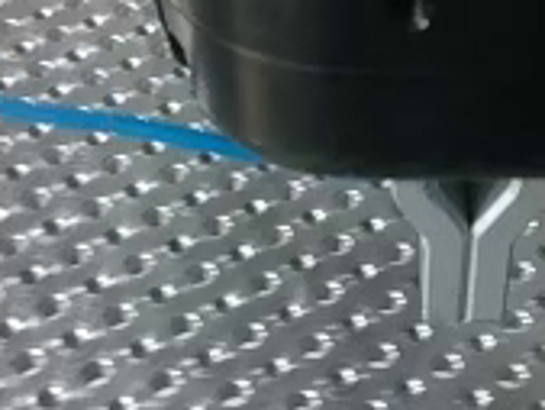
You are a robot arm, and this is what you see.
How far away does the spot at pixel column 124, row 356 sit from the point where this was shot in cm? No need to be exact. Just the number. -> 29
If I'm looking through this camera, how far away is the spot at pixel column 143, row 156 in cm? No need to be exact. Just the number. -> 35
Estimate the real-world distance between the spot at pixel column 407, row 311 and the spot at pixel column 124, row 356. Report lengths in cm. No need to be exact. Just the number. -> 9
Which lies at a shorter distance from the camera: the spot at pixel column 195, row 327 or the spot at pixel column 172, row 153? -> spot at pixel column 195, row 327
Estimate the distance from the camera to the spot at pixel column 182, row 114. Report lengths in cm. No need to be exact. Just the number. -> 36
